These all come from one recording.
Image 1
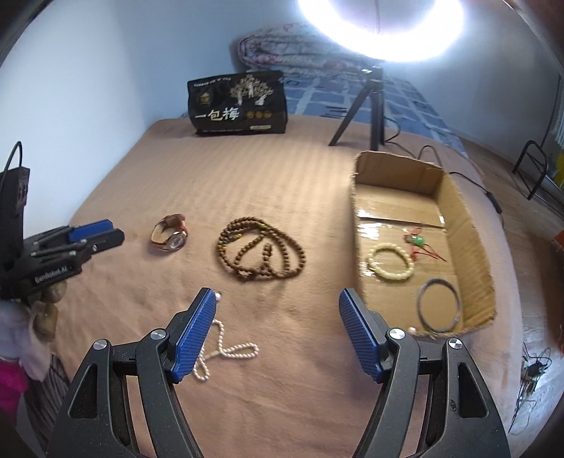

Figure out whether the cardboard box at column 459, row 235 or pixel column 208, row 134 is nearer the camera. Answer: the cardboard box at column 459, row 235
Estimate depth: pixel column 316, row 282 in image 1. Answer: around 250 mm
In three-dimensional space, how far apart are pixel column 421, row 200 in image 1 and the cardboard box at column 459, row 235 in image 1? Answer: around 98 mm
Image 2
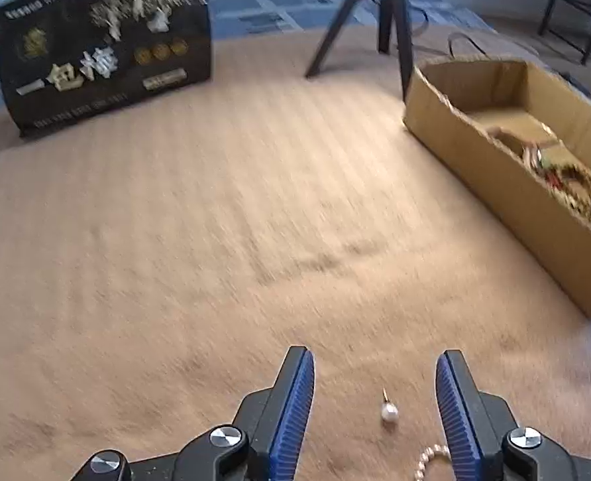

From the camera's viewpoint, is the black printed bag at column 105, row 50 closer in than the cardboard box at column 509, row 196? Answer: no
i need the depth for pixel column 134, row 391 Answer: around 208 mm
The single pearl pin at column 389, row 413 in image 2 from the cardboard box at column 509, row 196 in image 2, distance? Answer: around 177 mm
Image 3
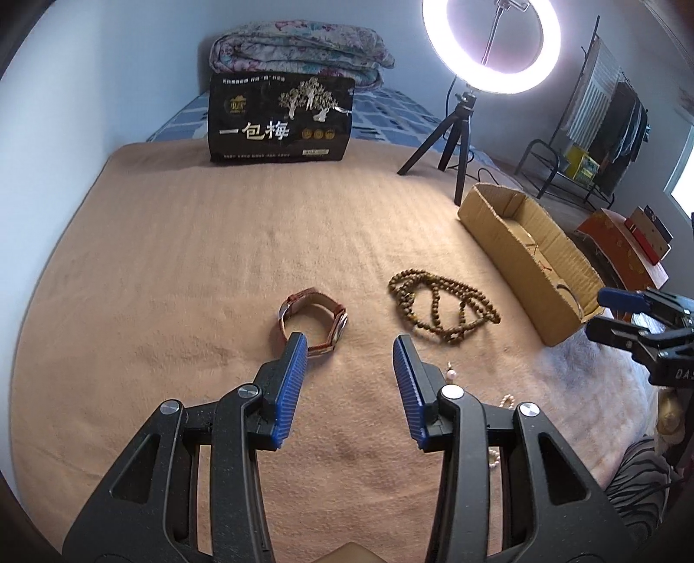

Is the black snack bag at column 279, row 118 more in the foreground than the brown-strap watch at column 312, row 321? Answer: no
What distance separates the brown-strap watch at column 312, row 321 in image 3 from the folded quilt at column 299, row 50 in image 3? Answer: around 1062 mm
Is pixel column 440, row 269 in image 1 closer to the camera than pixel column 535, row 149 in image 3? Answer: yes
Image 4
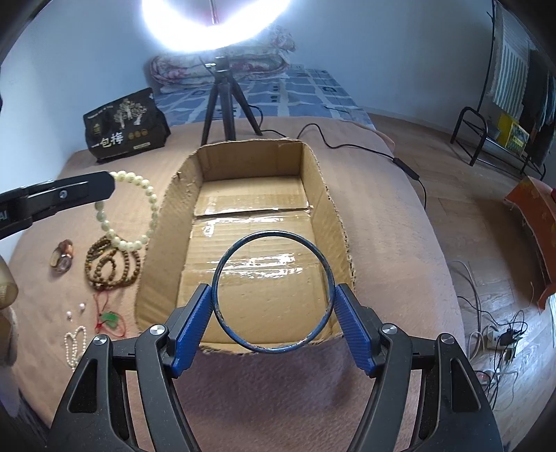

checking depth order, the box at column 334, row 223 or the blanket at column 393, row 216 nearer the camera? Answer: the box
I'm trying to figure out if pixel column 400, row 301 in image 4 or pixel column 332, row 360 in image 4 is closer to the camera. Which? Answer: pixel column 332, row 360 in image 4
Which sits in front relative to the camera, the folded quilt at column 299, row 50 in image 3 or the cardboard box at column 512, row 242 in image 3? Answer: the cardboard box
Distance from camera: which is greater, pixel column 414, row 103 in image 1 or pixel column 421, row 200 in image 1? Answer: pixel column 414, row 103 in image 1
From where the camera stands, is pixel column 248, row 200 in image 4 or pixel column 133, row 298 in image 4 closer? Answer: pixel column 133, row 298 in image 4
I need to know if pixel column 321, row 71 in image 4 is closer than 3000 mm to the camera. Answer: yes
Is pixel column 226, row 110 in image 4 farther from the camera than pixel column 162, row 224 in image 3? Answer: yes
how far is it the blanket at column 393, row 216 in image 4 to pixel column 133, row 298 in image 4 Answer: around 370 mm
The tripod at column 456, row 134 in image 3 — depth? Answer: around 429 mm
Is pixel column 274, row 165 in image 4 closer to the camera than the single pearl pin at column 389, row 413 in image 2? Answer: no
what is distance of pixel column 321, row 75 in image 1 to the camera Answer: around 867 mm
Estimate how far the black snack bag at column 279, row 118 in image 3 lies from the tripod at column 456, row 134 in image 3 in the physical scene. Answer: around 320 mm
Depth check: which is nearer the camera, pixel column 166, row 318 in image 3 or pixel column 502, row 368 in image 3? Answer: pixel column 166, row 318 in image 3
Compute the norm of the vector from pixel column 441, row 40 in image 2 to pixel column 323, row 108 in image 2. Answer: around 286 mm
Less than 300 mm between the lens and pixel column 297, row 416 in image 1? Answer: yes
